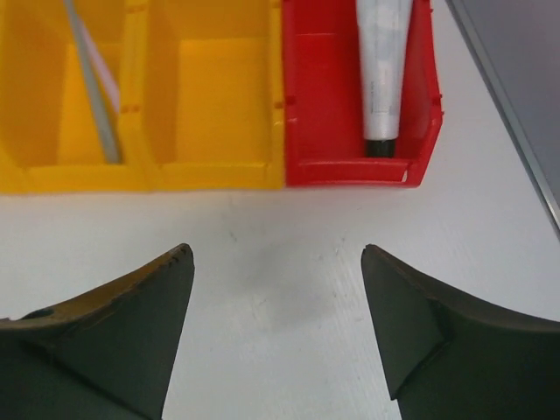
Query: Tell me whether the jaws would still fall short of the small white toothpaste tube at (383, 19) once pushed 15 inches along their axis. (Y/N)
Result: N
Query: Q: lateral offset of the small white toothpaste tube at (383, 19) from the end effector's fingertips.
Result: Around 3.4 inches to the right.
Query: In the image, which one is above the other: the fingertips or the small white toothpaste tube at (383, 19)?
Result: In the image, the small white toothpaste tube at (383, 19) is above the fingertips.
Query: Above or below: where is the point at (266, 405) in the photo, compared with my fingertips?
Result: In the photo, the point at (266, 405) is below the fingertips.
